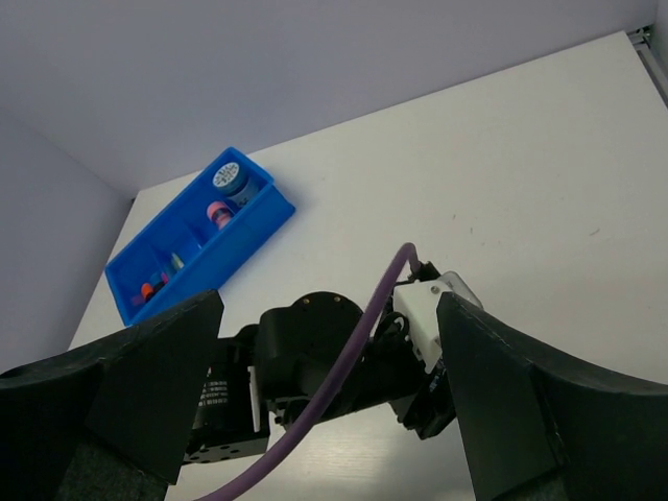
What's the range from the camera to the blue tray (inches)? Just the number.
27.3
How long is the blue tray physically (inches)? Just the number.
13.7
